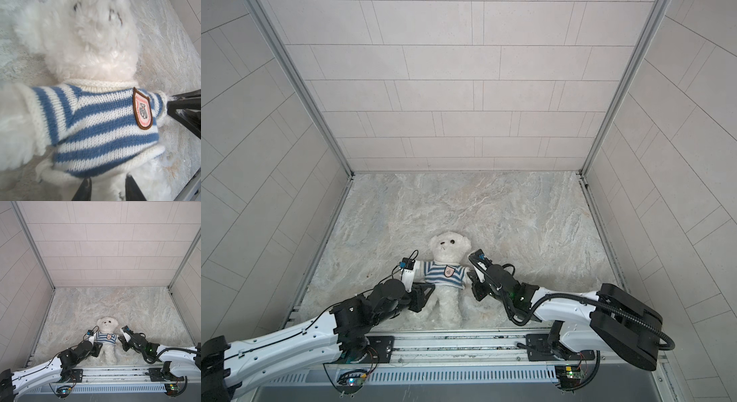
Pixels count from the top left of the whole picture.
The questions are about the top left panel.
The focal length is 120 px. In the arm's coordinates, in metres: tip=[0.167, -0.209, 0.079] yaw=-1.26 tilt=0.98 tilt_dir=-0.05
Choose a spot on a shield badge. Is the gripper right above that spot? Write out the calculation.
Shield badge: at (142, 108)
Spot straight below the gripper: (79, 178)
Offset right in the image ≈ 0.037 m
Offset up in the image ≈ 0.064 m
Image right, in the arm's axes = (cos(yaw), sin(yaw)) = (cos(-1.26), sin(-1.26)) = (0.306, -0.952)
Image up, in the arm's axes = (-sin(yaw), cos(yaw)) = (0.952, 0.306)
Move = offset right × image right + offset up × image up = 0.037 × (0.306, -0.952) + 0.064 × (0.952, 0.306) = (0.072, -0.016) m
Goal = tip + move = (0.167, -0.209) + (0.072, -0.016) = (0.239, -0.225) m
Length of the move = √(0.072² + (-0.016)²) = 0.074 m
Lined up (within 0.02 m)? 0.074 ≥ 0.02, so no
